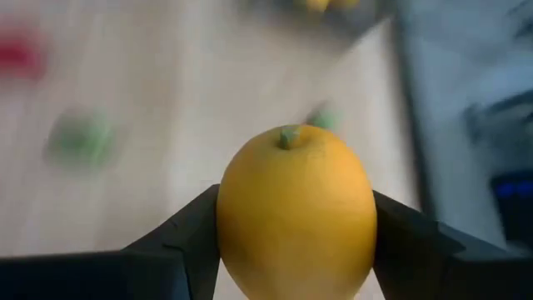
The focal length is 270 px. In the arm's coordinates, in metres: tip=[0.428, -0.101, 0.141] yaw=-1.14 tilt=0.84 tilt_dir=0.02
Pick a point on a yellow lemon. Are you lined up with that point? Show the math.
Yellow lemon: at (293, 207)
Spot straight below the gripper: (293, 198)
Gap right in the picture ≈ -0.017 m
Gap up in the picture ≈ -0.010 m
Picture right, in the arm's axes = (cos(yaw), sin(yaw)) = (cos(-1.14), sin(-1.14)) = (0.418, -0.909)
Picture up, in the arm's axes = (-sin(yaw), cos(yaw)) = (0.909, 0.418)
Move = gap right × picture right + gap up × picture up = -0.017 × (0.418, -0.909) + (-0.010) × (0.909, 0.418) = (-0.016, 0.011) m
New position = tip + move = (0.428, -0.101) + (-0.016, 0.011) = (0.412, -0.090) m
Distance to move = √((-0.016)² + 0.011²) = 0.019 m
Lined up (within 0.02 m)? 0.019 < 0.02, so yes
